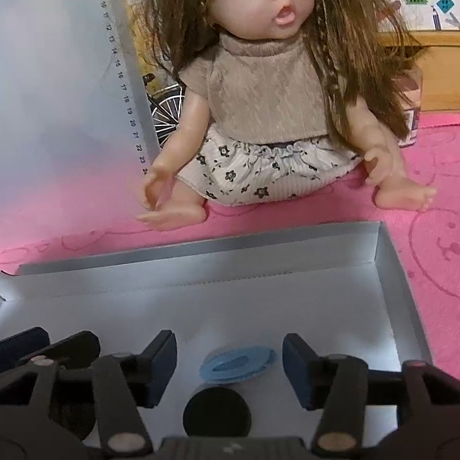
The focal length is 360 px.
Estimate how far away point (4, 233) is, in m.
0.317
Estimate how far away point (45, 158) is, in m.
0.280
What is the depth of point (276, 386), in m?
0.171
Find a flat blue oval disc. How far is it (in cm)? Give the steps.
Pixel: (237, 364)
Edge pixels: (235, 348), (240, 382)
Size in pixels = sqrt((240 - 235)^2 + (382 - 348)^2) = 34 px
Real size ≈ 1.8 cm
Depth = focal length * real size / size in pixels = 360 * 1.8 / 34 = 19.1 cm
